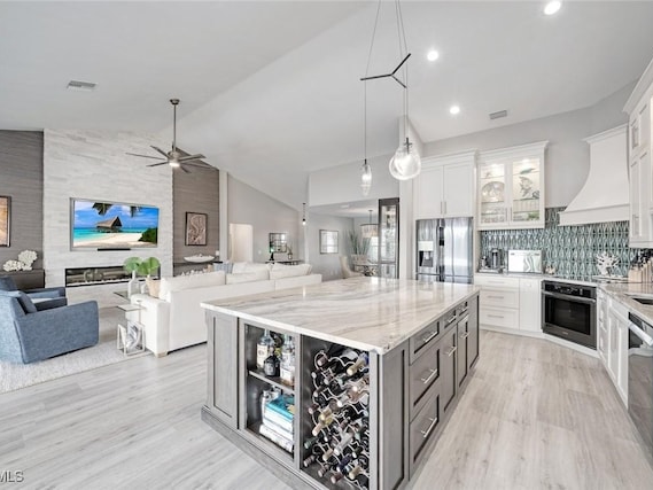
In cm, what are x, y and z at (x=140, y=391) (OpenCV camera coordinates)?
(-166, 130, 262)

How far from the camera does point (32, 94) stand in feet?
12.9

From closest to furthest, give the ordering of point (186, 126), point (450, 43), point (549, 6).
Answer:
point (549, 6) < point (450, 43) < point (186, 126)

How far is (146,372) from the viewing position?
302cm

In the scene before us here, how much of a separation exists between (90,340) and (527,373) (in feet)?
16.3

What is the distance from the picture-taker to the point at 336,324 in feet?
5.18

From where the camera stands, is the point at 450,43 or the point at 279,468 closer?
the point at 279,468

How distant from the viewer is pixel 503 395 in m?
2.72

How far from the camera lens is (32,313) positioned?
308 centimetres

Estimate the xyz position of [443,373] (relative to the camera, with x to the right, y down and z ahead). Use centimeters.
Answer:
(78, 87, 210)

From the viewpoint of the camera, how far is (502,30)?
3.17m

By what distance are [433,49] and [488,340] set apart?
12.2 feet

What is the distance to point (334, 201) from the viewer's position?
7.64m

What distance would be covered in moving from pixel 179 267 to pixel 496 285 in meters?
6.87

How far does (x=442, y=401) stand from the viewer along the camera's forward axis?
2.10 metres

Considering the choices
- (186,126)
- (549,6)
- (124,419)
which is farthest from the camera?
(186,126)

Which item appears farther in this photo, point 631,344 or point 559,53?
point 559,53

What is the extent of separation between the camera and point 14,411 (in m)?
2.26

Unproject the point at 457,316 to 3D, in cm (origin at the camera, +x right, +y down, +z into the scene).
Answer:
(100, 55, 240)

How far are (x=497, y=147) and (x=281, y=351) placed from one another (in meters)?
4.87

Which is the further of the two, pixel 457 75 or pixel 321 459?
pixel 457 75

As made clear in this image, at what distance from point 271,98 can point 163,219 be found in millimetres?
4120

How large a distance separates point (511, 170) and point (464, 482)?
4411 mm
